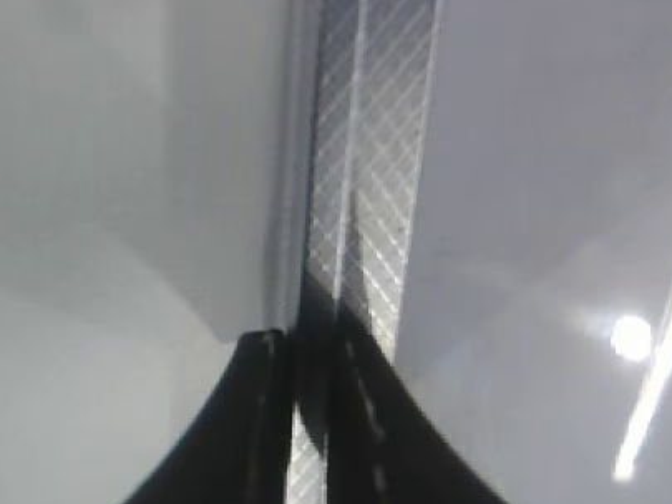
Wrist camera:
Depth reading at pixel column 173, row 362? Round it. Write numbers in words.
Fifteen centimetres.
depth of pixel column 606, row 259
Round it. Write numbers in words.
Fifteen centimetres.
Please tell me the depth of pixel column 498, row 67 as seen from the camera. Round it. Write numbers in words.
Twelve centimetres.
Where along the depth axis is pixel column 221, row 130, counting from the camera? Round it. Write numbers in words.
Twelve centimetres.
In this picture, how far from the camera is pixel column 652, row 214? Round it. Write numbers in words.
Fifteen centimetres.
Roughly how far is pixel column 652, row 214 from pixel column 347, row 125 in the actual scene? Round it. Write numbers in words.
Six centimetres.
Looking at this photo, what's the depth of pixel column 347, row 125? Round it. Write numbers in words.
Twelve centimetres.
